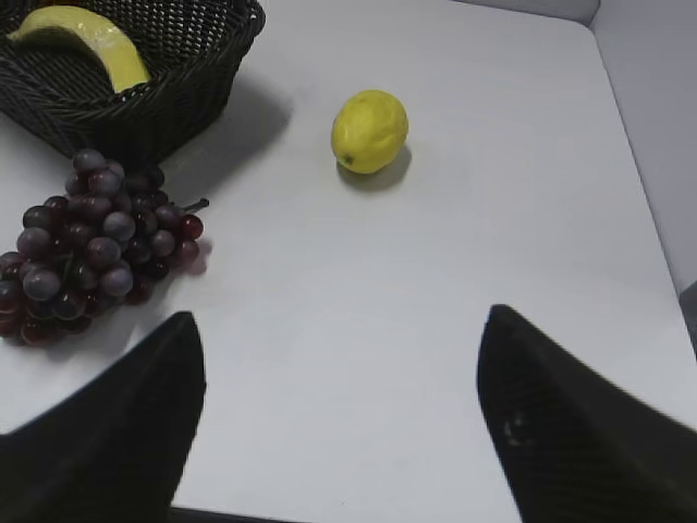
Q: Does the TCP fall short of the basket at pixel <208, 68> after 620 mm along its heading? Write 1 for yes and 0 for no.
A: 0
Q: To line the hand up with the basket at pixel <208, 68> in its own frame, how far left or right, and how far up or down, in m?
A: Left 0.091 m / up 0.028 m.
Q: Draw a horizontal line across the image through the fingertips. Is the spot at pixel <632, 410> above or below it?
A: Below.
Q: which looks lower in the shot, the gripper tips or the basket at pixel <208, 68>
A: The gripper tips.
